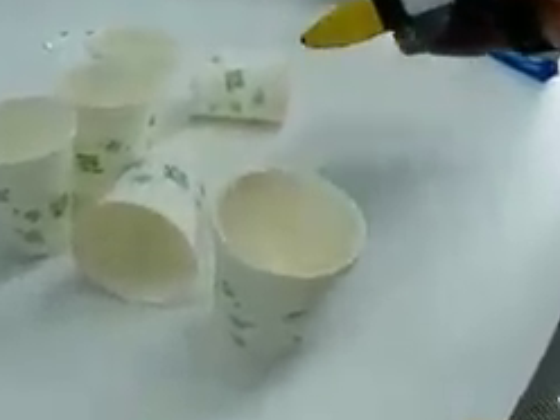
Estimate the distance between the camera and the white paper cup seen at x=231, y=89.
Approximately 15.9 inches.
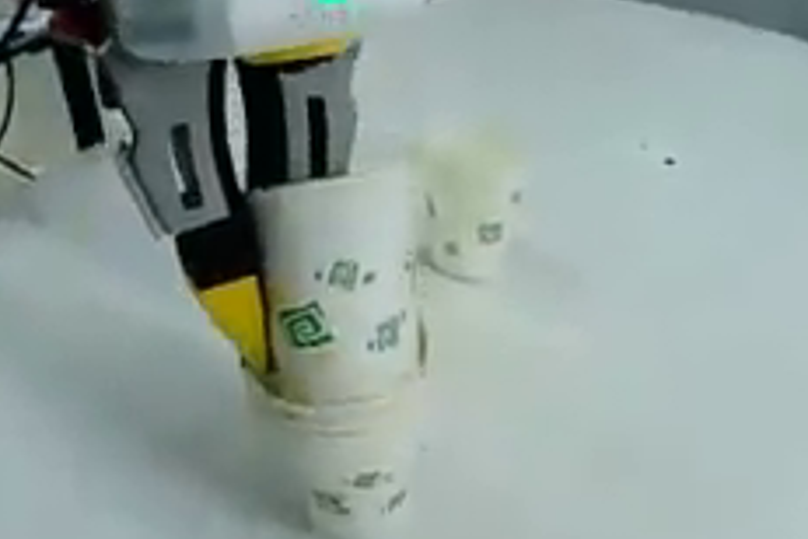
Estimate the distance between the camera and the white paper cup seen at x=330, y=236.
Approximately 9.2 inches.
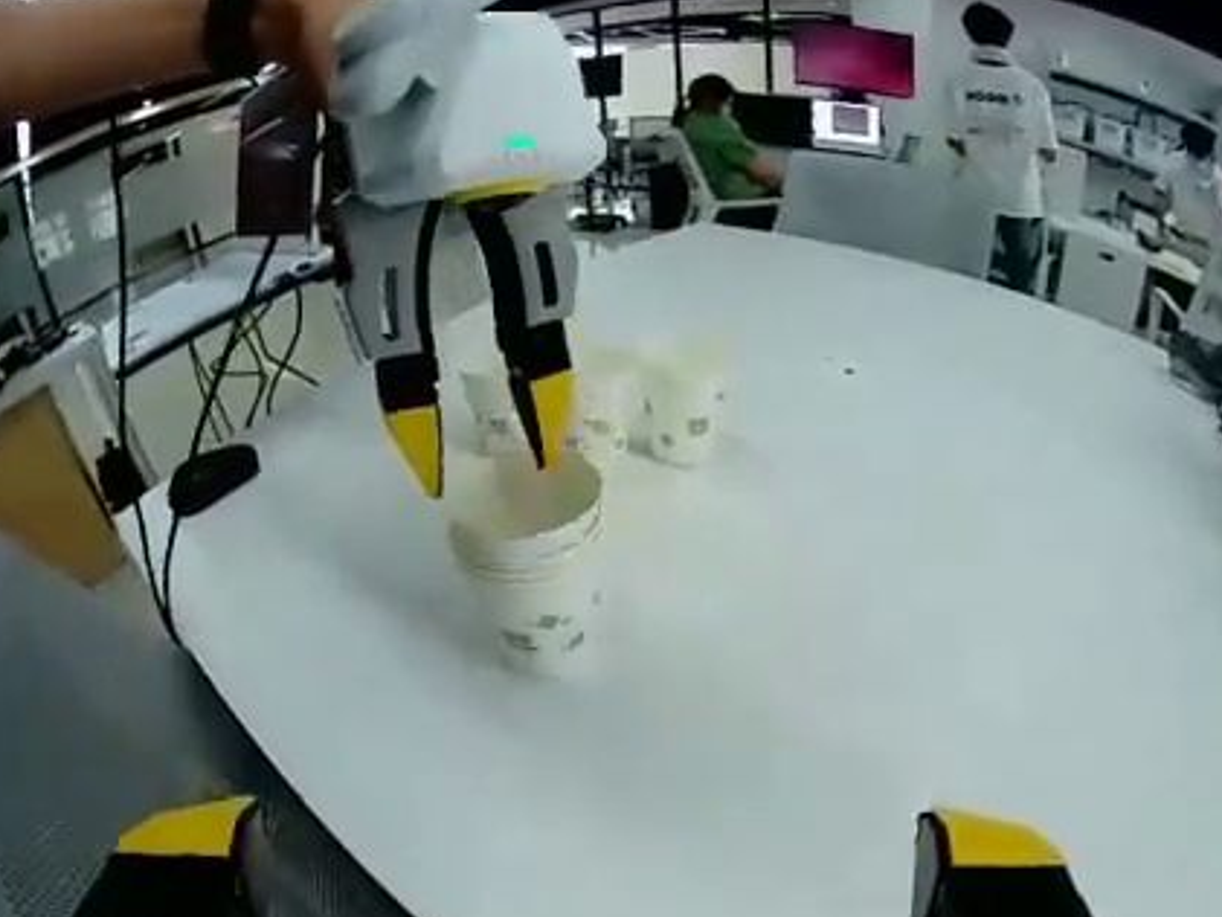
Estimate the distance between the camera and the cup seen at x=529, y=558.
Approximately 10.1 inches.
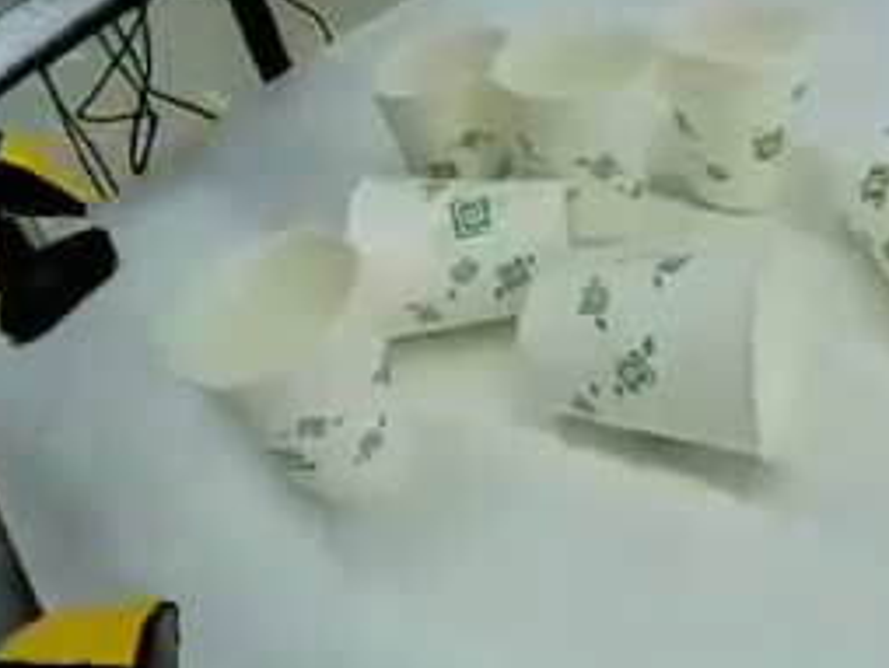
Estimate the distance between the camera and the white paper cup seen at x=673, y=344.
Approximately 8.3 inches.
